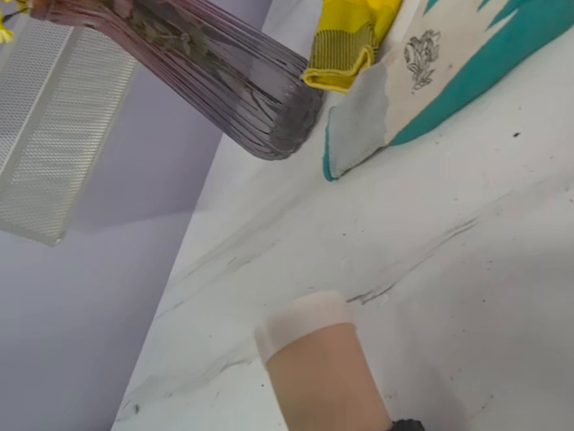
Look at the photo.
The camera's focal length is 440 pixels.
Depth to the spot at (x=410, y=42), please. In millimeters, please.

The camera is 324 millimeters from the spot at (x=410, y=42).

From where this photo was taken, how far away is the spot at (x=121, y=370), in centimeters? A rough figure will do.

64 centimeters from the camera.

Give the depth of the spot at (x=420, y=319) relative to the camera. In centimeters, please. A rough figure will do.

It's roughly 24 centimeters from the lens.

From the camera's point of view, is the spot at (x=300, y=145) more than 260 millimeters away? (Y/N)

Y

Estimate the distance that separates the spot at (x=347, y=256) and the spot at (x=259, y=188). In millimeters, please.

Around 191 millimeters.

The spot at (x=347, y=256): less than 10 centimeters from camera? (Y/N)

N

